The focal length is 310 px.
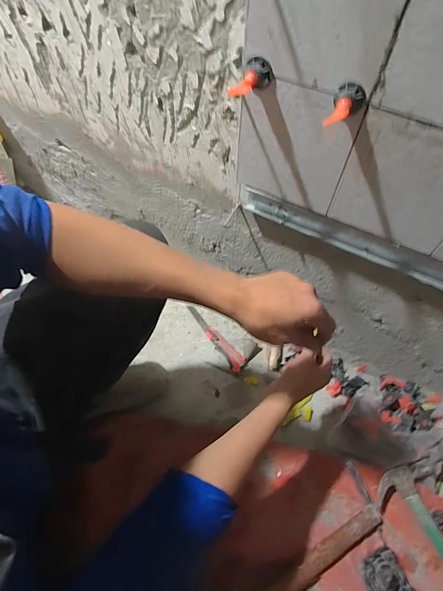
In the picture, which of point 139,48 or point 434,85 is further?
point 139,48

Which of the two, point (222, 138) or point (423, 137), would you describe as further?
point (222, 138)

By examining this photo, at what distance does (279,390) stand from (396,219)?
28.0 centimetres

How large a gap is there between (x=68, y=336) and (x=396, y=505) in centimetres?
63.5

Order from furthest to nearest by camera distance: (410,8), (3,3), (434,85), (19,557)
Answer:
(3,3) > (19,557) > (434,85) > (410,8)

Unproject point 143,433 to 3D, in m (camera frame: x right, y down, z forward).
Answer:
(-0.150, 0.273, 0.616)

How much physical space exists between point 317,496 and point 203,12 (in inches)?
28.45

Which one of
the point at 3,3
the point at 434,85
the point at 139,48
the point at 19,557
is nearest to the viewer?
the point at 434,85

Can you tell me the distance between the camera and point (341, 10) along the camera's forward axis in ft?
0.93

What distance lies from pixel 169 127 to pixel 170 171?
3.15 inches

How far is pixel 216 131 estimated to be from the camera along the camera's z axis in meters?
0.47

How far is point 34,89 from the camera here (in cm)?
59.7

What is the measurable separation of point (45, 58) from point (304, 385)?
0.66 m

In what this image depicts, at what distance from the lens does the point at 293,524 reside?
50.4cm

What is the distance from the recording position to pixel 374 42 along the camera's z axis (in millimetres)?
288

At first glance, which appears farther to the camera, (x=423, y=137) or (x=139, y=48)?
(x=139, y=48)

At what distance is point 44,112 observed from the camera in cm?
62.7

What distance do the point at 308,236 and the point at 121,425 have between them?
502 millimetres

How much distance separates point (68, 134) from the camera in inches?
24.90

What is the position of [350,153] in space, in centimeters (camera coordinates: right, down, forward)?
(15.4, -16.7, 36.7)

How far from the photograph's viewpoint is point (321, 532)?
0.52 metres

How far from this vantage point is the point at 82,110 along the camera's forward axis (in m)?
0.57

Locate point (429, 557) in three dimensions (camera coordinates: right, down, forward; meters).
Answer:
(0.356, 0.447, 0.497)
